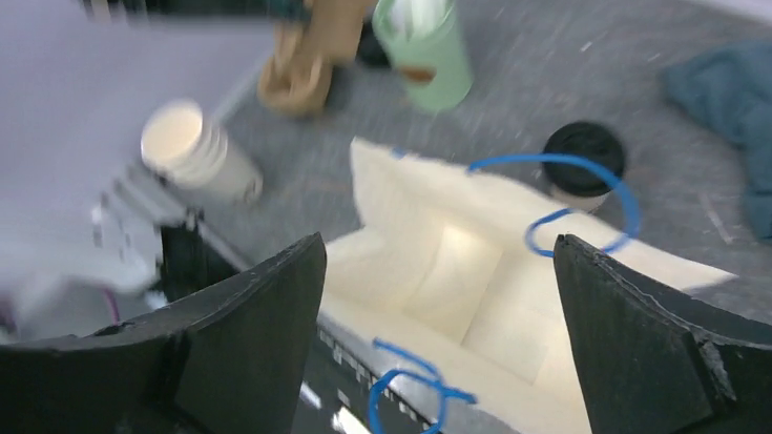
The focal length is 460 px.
Q1. What's the z-distance of the paper bag at (440, 286) from the camera, in inches? Tell me briefly.
A1. Around 22.9 inches.

